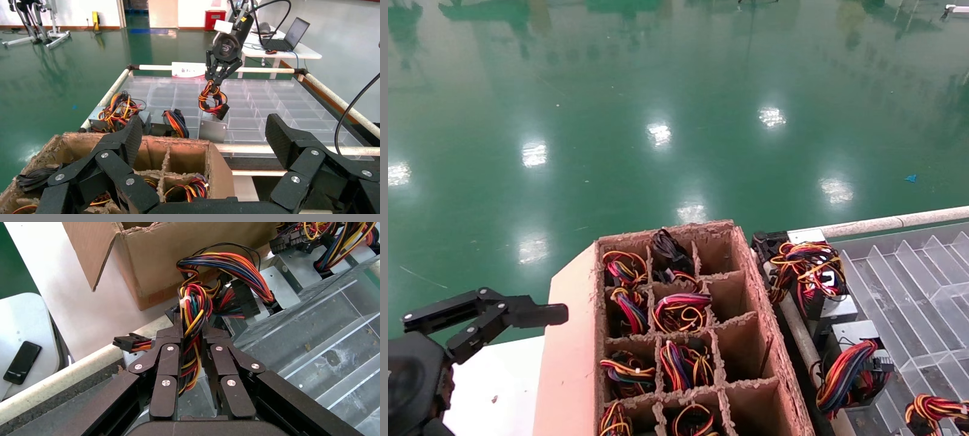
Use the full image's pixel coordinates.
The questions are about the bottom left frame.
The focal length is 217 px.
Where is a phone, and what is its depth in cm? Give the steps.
Pixel: (23, 361)
Edge pixels: (13, 358), (31, 367)
Span in pixels = √((31 - 13)² + (367 - 358)²) = 20 px
Real span ≈ 8.5 cm
Depth = focal length · real span / span in pixels = 217 · 8.5 / 20 = 92.2 cm
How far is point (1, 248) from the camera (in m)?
1.409
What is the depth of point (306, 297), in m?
0.342
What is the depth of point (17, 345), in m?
0.939
